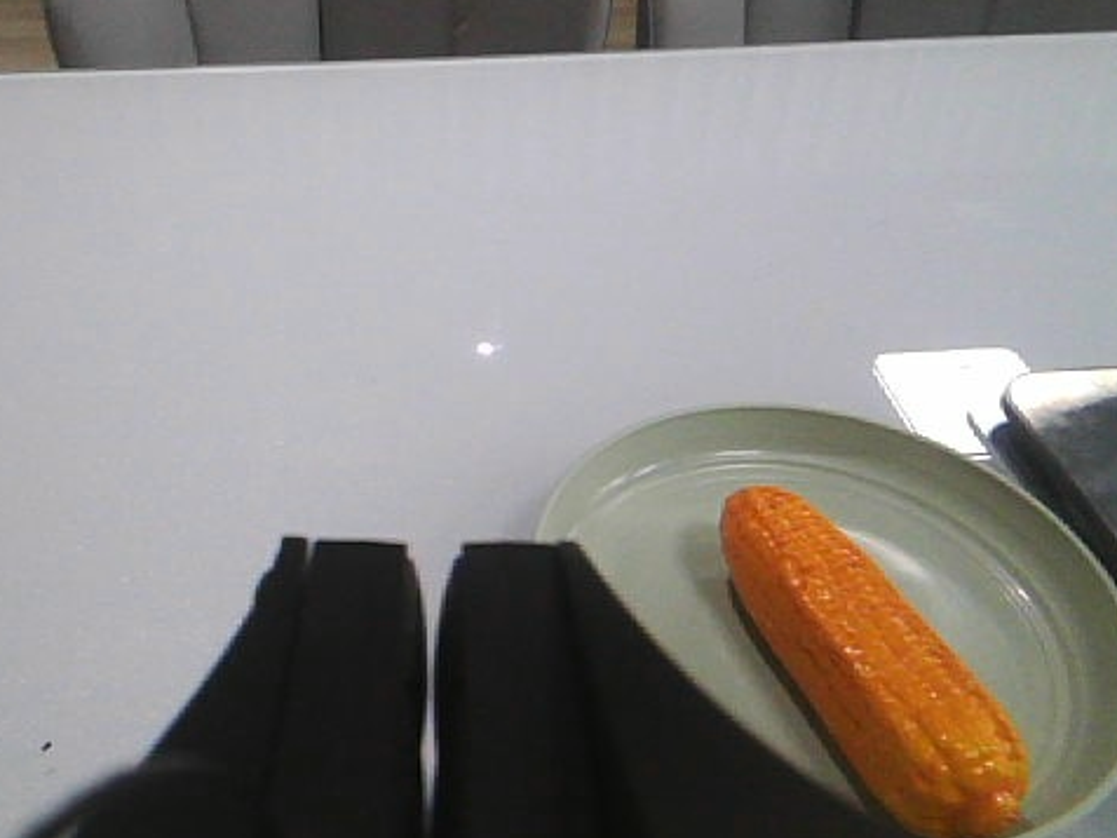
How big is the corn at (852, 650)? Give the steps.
Actual size ≈ 13.0 cm
Endpoints: (728, 501), (1003, 831)
Apparent size = √((1003 − 728)² + (831 − 501)²) = 430 px
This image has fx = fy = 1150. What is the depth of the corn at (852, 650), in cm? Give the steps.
Depth = focal length × actual size ÷ apparent size = 1150 × 13.0 ÷ 430 = 34.8 cm
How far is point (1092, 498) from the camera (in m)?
0.42
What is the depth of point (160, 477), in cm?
49.1
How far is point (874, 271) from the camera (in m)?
0.62
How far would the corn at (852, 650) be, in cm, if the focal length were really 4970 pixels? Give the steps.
Depth = focal length × actual size ÷ apparent size = 4970 × 13.0 ÷ 430 = 150.3 cm
